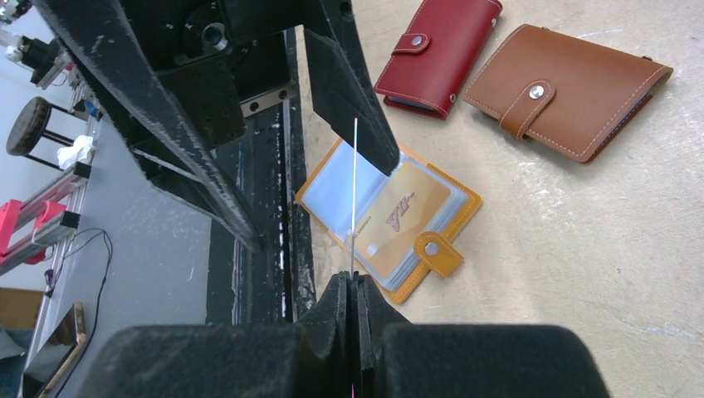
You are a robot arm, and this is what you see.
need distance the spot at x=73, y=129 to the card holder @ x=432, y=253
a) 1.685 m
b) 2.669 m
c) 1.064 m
b)
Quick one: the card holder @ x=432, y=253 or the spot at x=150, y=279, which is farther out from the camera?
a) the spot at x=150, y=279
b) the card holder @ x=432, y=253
a)
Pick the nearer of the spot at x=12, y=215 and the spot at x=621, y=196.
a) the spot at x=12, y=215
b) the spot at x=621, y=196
b)
